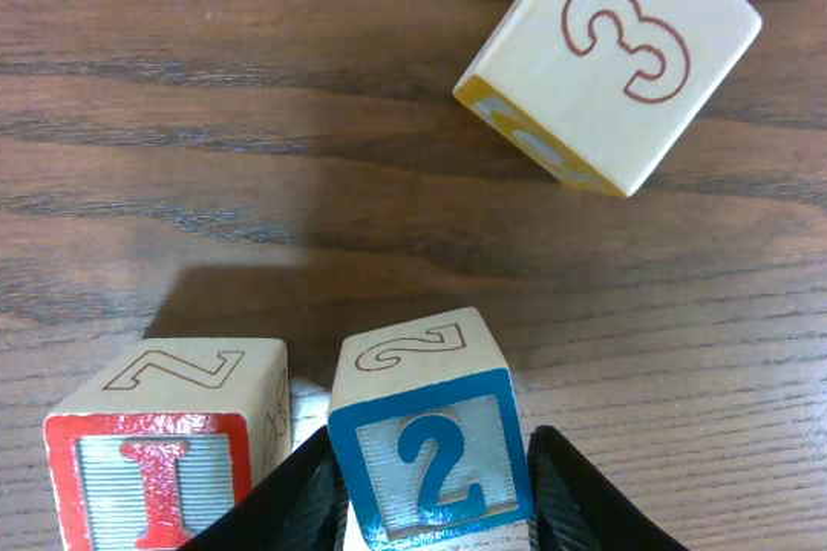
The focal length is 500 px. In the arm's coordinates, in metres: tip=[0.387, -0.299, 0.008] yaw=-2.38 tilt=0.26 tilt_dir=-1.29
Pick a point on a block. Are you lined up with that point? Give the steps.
Block: at (594, 74)
Spot straight below the gripper: (429, 451)
Error right in the picture ≈ 0.020 m
Error up in the picture ≈ 0.066 m
Picture right, in the arm's axes = (cos(yaw), sin(yaw)) = (cos(-2.38), sin(-2.38)) = (-0.724, -0.690)
Picture up, in the arm's axes = (-sin(yaw), cos(yaw)) = (0.690, -0.724)
Move = error right * picture right + error up * picture up = 0.020 * (-0.724, -0.690) + 0.066 * (0.690, -0.724) = (0.031, -0.062) m
Target = tip + move = (0.387, -0.299) + (0.031, -0.062) = (0.418, -0.361) m
Distance to move = sqrt(0.031^2 + (-0.062)^2) = 0.069 m
Lined up (within 0.02 m)? 0.069 >= 0.02, so no
